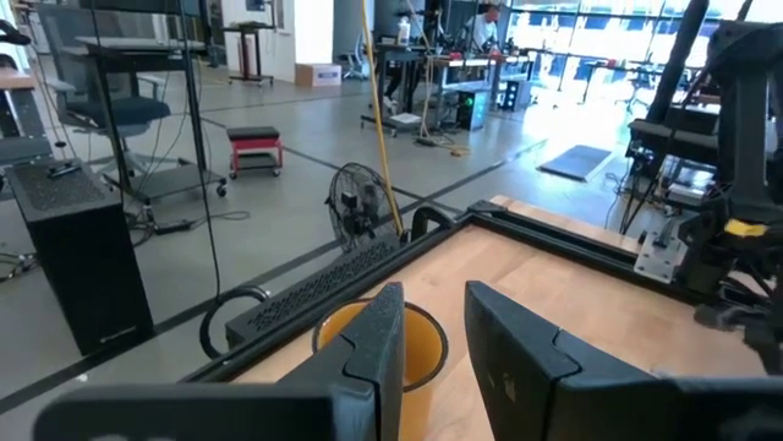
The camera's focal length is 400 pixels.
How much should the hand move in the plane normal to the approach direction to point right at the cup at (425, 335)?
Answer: right: 1.7 centimeters, down: 16.4 centimeters
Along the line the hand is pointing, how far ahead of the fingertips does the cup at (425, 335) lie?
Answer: 21.0 centimeters
